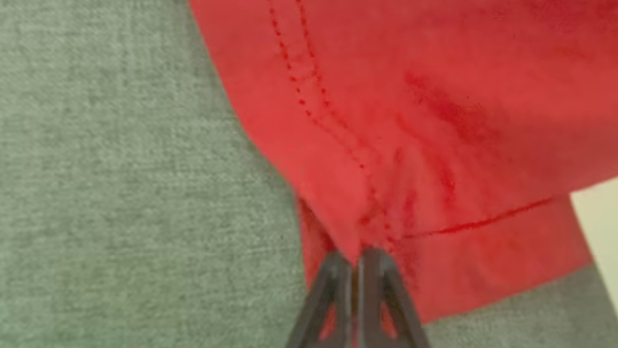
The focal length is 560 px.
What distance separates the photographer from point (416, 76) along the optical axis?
12.0 cm

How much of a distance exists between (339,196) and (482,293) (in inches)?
1.41

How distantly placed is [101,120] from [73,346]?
4.3 centimetres

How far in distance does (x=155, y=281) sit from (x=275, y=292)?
0.023m

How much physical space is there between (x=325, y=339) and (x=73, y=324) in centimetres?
5.0

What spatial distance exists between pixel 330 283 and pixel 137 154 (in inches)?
1.83

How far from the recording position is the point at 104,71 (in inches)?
4.50

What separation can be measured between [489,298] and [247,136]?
0.195ft

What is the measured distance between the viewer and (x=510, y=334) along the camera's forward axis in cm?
10.9

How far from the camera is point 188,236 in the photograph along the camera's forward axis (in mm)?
107

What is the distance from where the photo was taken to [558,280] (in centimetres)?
11.3

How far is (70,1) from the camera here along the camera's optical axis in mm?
118

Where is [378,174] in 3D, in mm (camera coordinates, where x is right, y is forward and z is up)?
(14, 113, 0)

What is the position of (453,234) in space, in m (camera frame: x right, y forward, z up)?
(0.030, 0.113, -0.012)

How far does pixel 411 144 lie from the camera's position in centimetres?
11.7

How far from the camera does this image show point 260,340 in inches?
4.06

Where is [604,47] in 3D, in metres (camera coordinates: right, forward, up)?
(0.067, 0.124, 0.029)

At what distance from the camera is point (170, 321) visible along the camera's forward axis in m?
0.103
